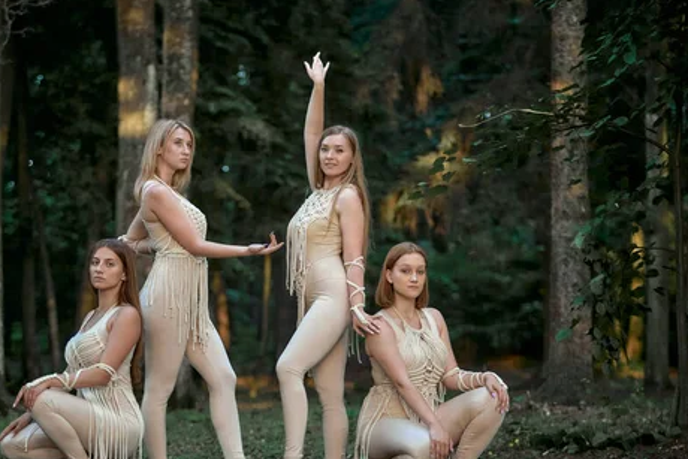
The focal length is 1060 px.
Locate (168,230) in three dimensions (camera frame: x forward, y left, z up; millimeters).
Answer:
(6821, 1131, -10)

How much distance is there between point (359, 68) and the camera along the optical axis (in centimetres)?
2033

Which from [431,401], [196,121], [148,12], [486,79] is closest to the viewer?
[431,401]

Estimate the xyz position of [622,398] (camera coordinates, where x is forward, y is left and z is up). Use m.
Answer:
(14.97, -3.90, -2.37)

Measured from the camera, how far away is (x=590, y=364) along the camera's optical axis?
13908mm

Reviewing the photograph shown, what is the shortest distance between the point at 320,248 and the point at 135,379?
1.42m

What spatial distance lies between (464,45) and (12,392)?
1227 cm

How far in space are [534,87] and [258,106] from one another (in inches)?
196

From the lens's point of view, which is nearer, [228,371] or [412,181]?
[228,371]

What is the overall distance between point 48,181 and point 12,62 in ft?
16.5

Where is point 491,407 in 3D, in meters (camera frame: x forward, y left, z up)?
(6.42, -0.89, -1.07)

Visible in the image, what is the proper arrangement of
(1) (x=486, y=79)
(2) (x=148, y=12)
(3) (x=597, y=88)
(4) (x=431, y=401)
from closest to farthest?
(4) (x=431, y=401)
(3) (x=597, y=88)
(2) (x=148, y=12)
(1) (x=486, y=79)

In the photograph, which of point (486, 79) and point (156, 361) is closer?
point (156, 361)

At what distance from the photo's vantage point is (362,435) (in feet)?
22.0

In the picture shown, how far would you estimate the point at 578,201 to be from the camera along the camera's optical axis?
45.9ft

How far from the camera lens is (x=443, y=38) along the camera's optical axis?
20998 millimetres

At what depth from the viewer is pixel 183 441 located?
1013cm

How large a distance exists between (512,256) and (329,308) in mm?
18417

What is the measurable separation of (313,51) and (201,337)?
13591 millimetres

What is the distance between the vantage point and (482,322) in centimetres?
2486

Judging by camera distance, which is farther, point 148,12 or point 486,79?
point 486,79

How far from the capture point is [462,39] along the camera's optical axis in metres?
22.7

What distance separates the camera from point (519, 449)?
29.4 ft
